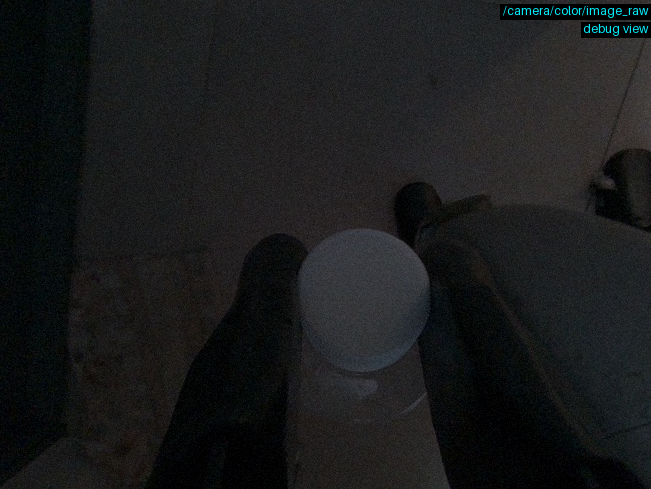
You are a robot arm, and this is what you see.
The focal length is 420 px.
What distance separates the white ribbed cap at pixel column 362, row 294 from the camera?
8.6 centimeters
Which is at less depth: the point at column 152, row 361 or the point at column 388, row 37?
the point at column 388, row 37
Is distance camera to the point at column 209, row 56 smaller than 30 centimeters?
no
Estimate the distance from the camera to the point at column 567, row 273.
12.3 centimeters
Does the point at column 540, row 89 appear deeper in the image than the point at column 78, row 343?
no
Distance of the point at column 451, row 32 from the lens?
56.5 centimeters
